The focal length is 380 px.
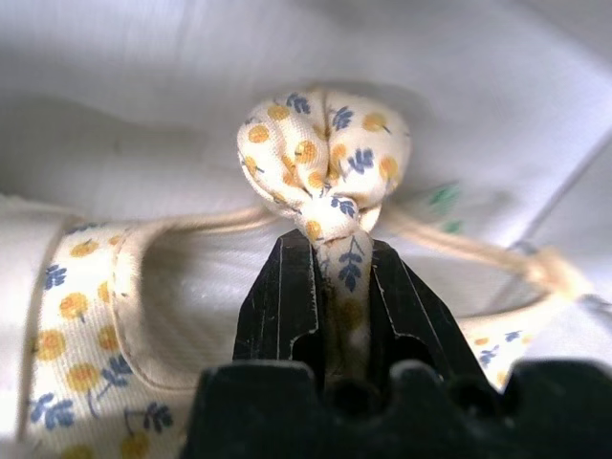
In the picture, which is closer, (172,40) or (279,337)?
(279,337)

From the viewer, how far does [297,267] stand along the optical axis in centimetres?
7.8

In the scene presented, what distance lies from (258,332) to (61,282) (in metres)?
0.06

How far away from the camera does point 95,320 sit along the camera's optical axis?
0.286ft

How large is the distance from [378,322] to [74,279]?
0.07m

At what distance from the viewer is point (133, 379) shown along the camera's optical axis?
0.09m

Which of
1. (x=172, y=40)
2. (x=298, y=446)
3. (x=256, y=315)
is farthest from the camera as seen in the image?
(x=172, y=40)

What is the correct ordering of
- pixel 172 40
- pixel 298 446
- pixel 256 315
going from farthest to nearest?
pixel 172 40 > pixel 256 315 > pixel 298 446

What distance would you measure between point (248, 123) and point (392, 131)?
43 millimetres

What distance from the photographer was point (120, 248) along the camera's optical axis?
3.84 inches

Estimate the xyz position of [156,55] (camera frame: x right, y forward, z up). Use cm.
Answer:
(-5.4, 13.9, 6.4)

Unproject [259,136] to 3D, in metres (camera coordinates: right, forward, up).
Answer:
(-0.011, 0.100, 0.025)

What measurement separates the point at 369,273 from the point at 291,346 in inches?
1.03

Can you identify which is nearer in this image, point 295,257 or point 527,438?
point 527,438

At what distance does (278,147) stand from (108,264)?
0.05 meters

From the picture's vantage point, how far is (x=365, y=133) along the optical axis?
0.10 meters

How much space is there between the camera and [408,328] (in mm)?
68

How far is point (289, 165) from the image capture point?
9.1cm

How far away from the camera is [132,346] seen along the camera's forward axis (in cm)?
8.8

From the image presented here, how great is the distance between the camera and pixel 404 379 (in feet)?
0.20

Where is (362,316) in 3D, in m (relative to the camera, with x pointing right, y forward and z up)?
(0.013, 0.078, -0.018)

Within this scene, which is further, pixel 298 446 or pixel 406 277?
pixel 406 277
